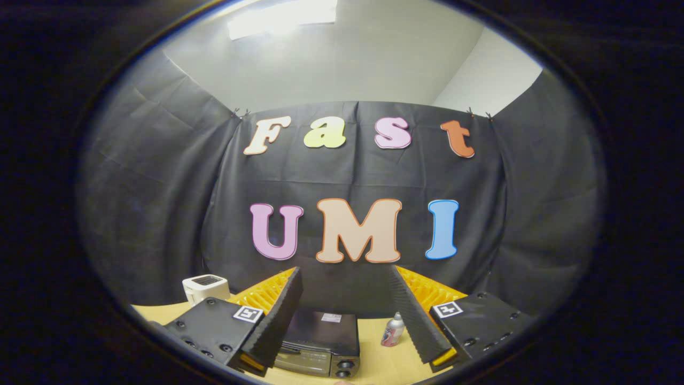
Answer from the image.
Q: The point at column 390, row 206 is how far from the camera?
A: 70.7 cm
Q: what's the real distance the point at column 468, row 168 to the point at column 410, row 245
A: 53.0 cm
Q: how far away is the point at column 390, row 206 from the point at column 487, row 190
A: 53.9 cm
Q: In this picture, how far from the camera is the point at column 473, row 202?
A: 67.7 cm
